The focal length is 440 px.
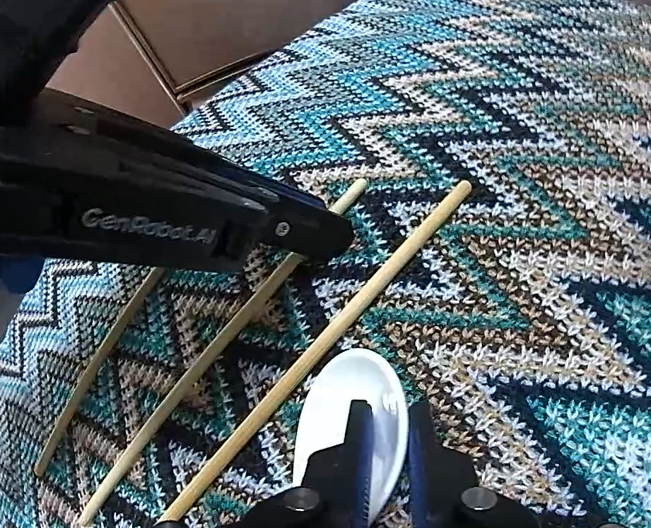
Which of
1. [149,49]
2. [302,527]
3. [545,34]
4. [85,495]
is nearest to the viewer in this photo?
[302,527]

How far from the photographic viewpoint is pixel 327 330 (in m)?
0.145

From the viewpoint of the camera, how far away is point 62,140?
0.234ft

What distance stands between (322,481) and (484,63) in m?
0.216

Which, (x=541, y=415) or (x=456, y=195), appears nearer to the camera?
(x=541, y=415)

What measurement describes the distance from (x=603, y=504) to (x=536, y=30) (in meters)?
0.249

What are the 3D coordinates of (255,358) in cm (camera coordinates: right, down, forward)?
(-2.6, 3.4, 15.7)

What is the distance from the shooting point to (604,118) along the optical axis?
6.22 inches

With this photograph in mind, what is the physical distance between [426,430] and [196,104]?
0.458 m

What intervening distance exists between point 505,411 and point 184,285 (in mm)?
148

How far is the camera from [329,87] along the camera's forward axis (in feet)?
0.818

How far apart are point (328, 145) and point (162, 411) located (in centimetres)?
14.4

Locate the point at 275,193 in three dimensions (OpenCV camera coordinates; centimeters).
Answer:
(-1.7, -2.4, 14.6)

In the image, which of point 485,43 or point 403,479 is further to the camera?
point 485,43

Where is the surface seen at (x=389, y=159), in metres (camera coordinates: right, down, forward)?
(0.027, -0.047, 0.189)

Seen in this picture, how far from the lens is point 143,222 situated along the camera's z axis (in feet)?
0.270

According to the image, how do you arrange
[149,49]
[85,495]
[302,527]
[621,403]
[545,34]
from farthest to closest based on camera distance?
[149,49], [545,34], [85,495], [621,403], [302,527]

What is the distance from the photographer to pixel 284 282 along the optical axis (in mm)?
172

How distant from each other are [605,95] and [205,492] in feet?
0.782

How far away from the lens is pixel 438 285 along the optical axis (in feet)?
0.473

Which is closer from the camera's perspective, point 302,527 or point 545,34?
point 302,527

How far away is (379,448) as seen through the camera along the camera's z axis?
0.114 metres

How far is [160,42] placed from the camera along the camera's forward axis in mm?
398
